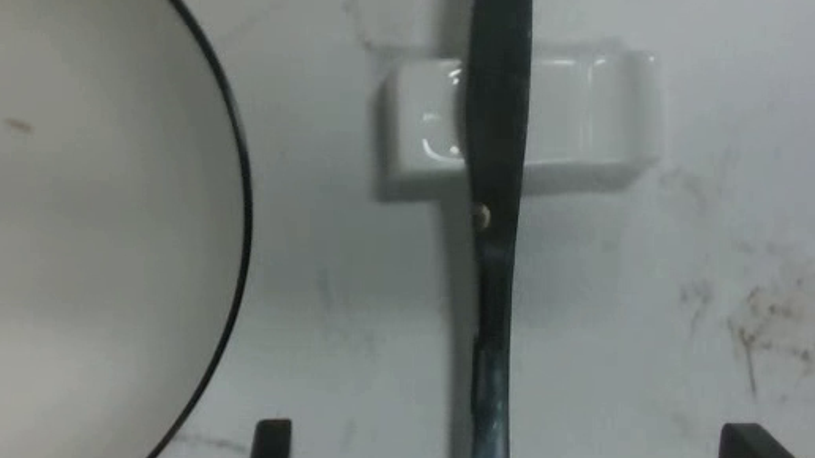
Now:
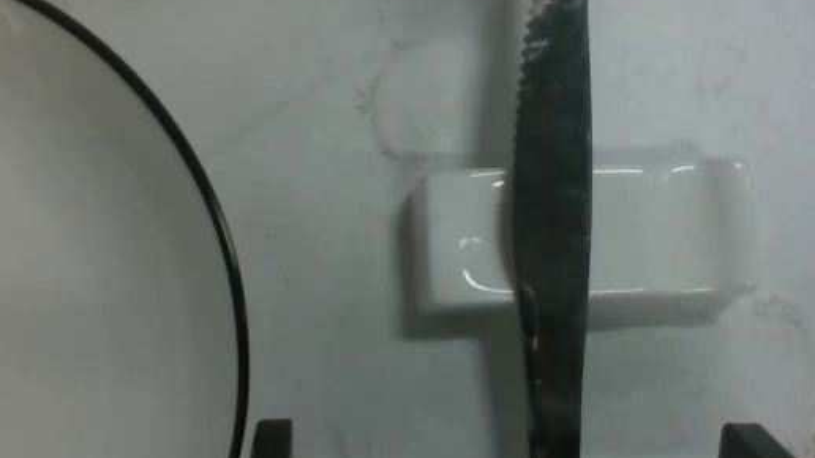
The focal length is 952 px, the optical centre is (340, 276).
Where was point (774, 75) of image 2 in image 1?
out of view
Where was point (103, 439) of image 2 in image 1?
[133, 277]
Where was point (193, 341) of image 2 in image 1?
[205, 200]
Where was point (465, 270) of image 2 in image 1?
[426, 143]
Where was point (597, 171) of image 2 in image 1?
[536, 62]
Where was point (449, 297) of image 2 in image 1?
[413, 165]
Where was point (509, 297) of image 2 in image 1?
[461, 166]
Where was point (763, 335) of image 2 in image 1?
[667, 200]
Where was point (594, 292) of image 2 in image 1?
[529, 163]
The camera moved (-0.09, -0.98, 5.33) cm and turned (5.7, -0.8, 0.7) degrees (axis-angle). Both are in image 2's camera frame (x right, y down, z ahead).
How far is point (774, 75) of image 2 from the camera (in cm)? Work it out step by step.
Match in image 1: out of view, so can't triangulate
Depth: about 24.3 cm
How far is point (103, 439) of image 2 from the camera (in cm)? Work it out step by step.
Match in image 1: (133, 277)
Lens distortion: small
Corrected for the turn = (133, 277) rotated by (-5.7, 0.8, -0.7) degrees = (146, 374)
Parallax in y = 374 - 439 = -65 px
Pixels from centre = 374 - 276 = 98 px
Depth = (focal length * move down - pixels from centre * move ahead) / parallax = (952 * (-0.98) - 98 * 5.33) / (-65) = (-932.96 - 522.34) / (-65) = -1455.3 / (-65) = 22.4 cm
